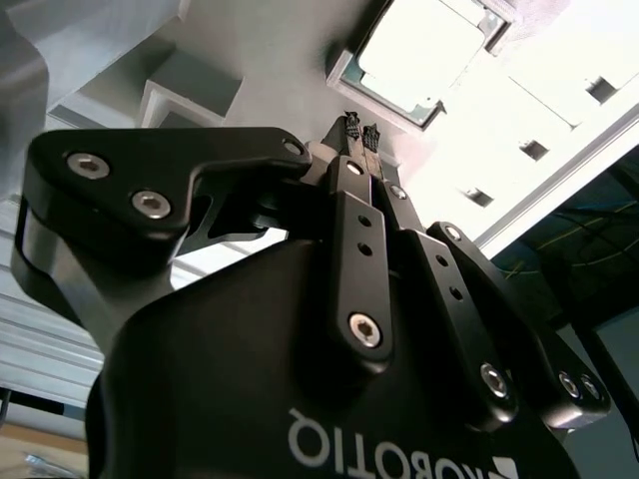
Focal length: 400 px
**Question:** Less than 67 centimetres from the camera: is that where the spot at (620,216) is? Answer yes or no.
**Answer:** no

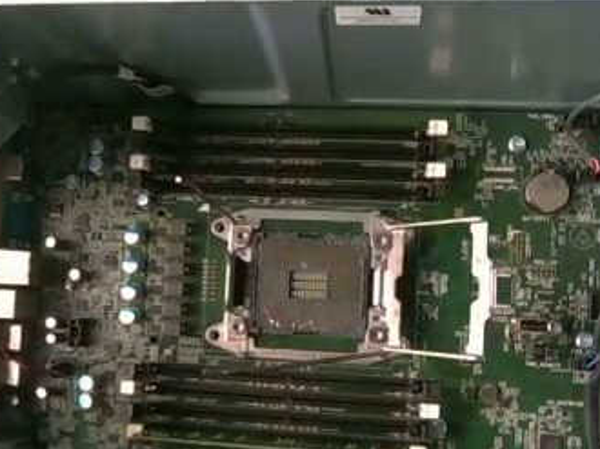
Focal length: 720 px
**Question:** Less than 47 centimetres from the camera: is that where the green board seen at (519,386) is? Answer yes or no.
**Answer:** yes

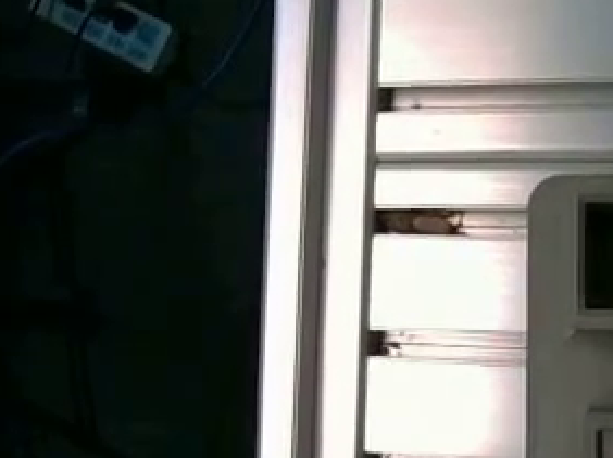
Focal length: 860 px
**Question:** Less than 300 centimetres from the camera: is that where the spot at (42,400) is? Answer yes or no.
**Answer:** yes

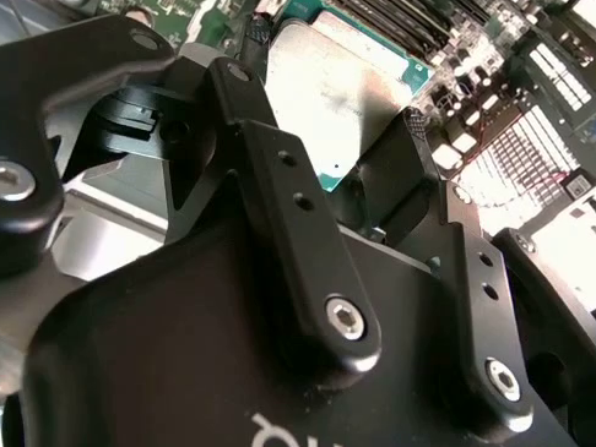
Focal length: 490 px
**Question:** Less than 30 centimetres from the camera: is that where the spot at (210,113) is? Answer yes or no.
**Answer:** yes

